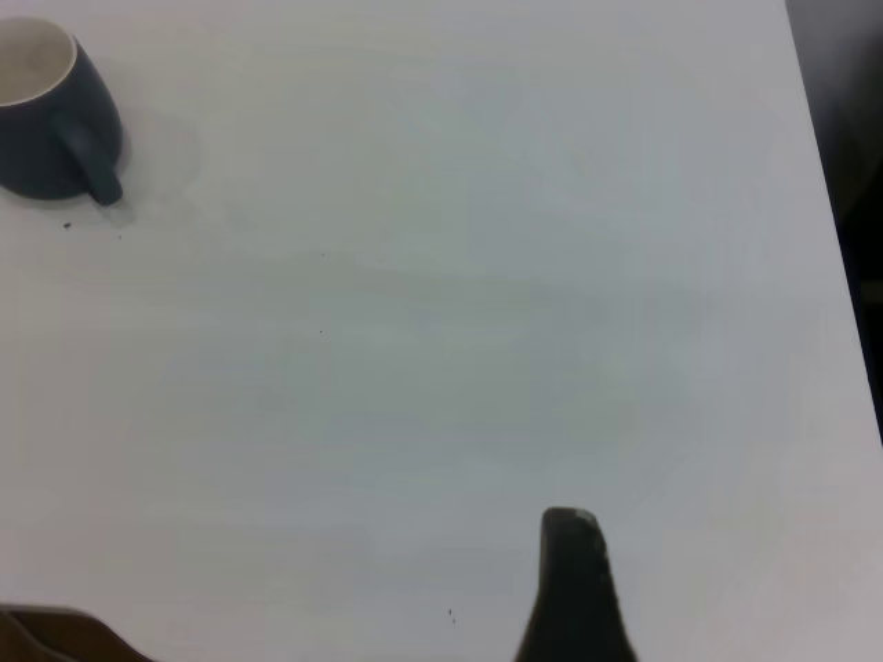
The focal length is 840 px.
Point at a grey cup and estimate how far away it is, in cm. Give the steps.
Position in the image: (48, 116)
Edge pixels: (62, 29), (62, 199)
Size in pixels = 199 - 29 = 170 px
Actual size ~ 10.6 cm
Distance = focal length * actual size / size in pixels = 840 * 10.6 / 170 = 52.4 cm
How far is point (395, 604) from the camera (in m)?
0.444
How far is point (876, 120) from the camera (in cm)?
84.3
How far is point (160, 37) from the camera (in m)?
0.642
